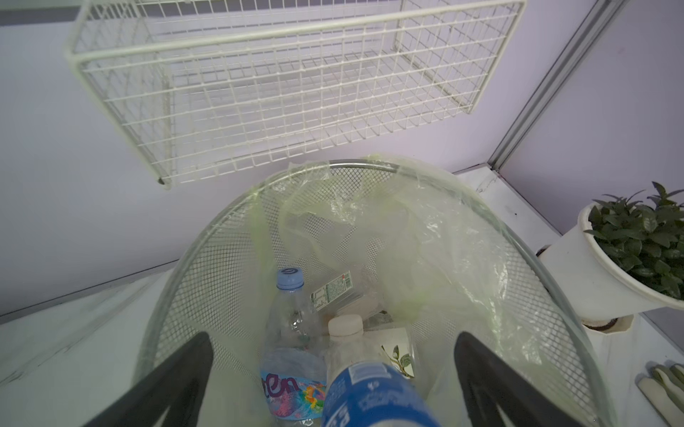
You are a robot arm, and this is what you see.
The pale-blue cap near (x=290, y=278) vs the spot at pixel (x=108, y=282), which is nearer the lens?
It's the pale-blue cap near (x=290, y=278).
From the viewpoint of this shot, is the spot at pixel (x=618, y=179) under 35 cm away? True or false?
false
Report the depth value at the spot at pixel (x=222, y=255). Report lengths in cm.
Its depth is about 18.7 cm.
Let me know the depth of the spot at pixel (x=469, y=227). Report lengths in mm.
Looks like 185 mm.
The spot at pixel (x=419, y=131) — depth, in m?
Looks like 0.488 m.
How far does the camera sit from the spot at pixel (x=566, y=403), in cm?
13.6 cm, roughly.
